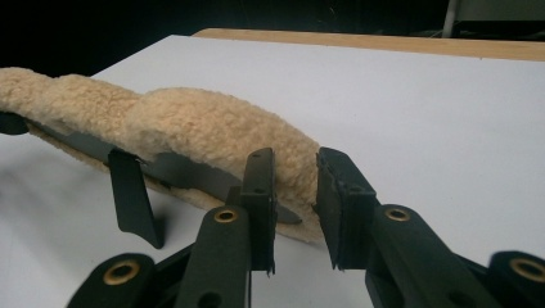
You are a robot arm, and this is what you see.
By how much does the camera's distance to the surface at (482, 107) exceed its distance to the surface at (305, 286), in centimetres? Answer in JSON. -> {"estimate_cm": 9.9}
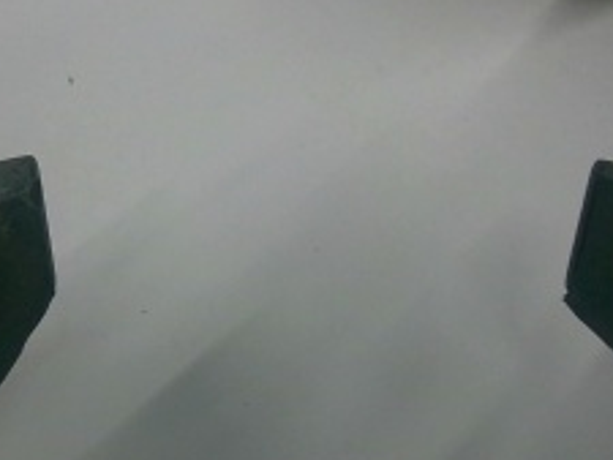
By how much does the camera's distance to the surface at (96, 202) exceed its distance to the surface at (53, 436), in centimetres? Answer in JSON. -> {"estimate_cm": 2.9}
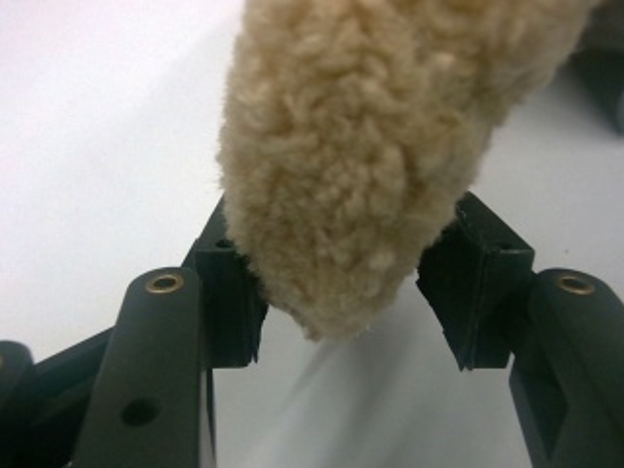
By how much does the camera's distance to the surface at (117, 303) exceed its distance to the surface at (426, 416), in centimetres? Answer in JSON. -> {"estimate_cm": 3.6}
